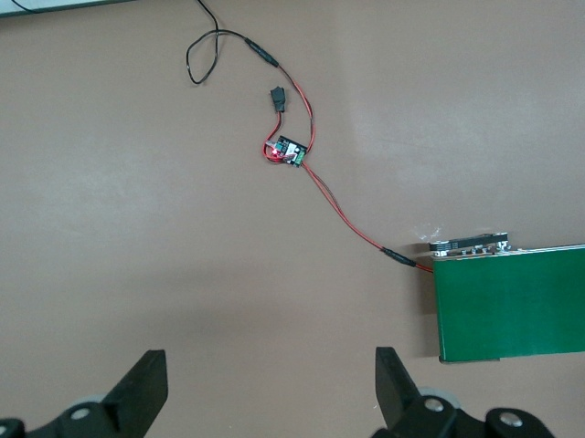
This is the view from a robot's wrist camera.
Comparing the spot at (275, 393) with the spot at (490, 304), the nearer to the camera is the spot at (490, 304).
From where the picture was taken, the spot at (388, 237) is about 57.3 centimeters away.
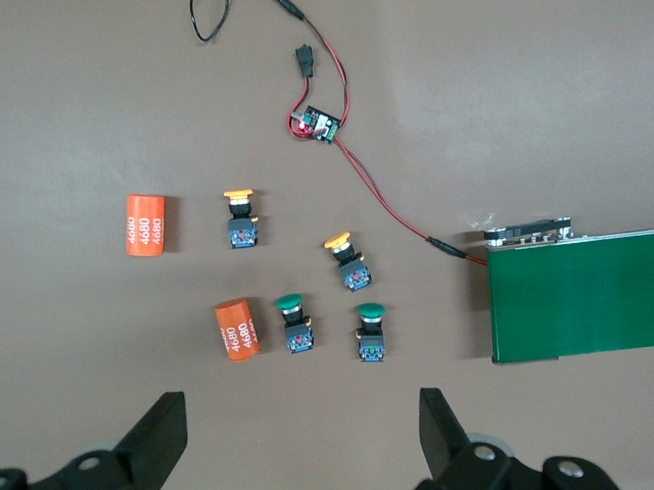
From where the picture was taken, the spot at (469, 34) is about 51.8 centimeters away.
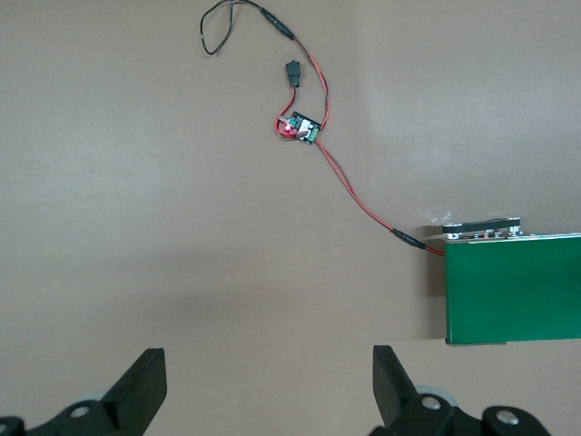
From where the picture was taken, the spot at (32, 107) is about 58.4 centimeters away.
